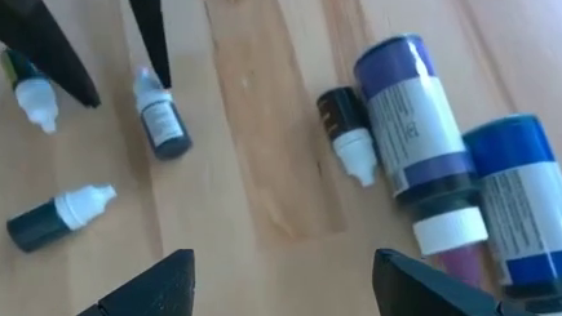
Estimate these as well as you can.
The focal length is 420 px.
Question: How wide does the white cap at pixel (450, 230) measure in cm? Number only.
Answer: 1.5

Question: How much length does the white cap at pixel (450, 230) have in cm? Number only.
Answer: 2.7

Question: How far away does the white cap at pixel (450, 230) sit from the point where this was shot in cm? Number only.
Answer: 17.2

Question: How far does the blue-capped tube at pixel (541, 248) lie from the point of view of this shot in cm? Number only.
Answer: 16.6

